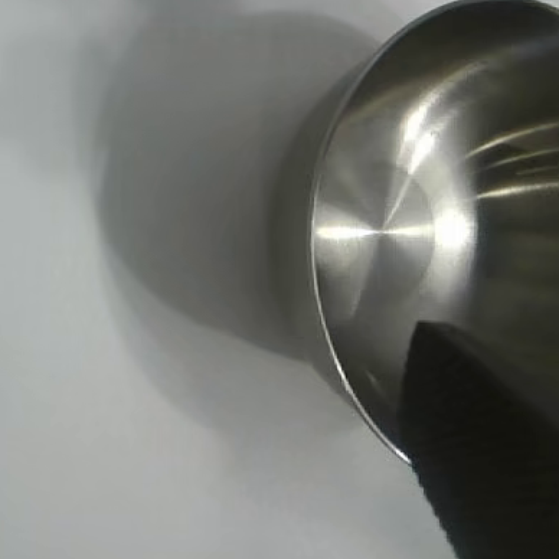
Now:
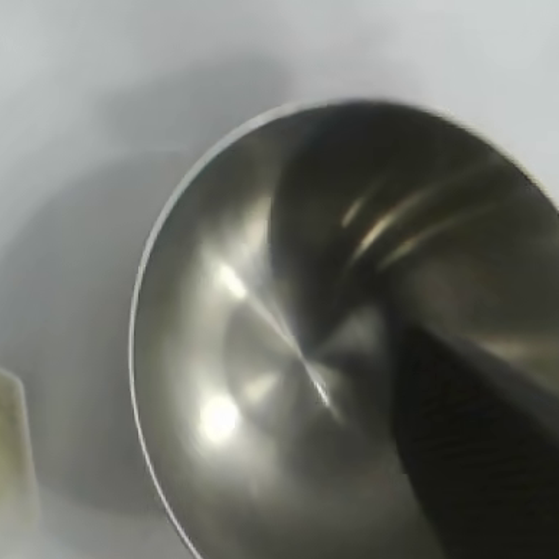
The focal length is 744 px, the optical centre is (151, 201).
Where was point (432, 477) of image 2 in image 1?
on the gripper
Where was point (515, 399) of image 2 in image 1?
on the gripper
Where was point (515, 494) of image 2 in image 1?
on the gripper
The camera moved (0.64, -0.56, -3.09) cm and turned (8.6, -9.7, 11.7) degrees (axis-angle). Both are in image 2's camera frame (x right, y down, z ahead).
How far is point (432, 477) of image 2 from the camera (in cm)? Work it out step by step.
Same point in image 1: it moves with the camera, so can't triangulate
Estimated depth ≈ 11.1 cm
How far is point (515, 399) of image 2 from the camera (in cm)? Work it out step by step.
Same point in image 1: it moves with the camera, so can't triangulate
Estimated depth ≈ 9.4 cm
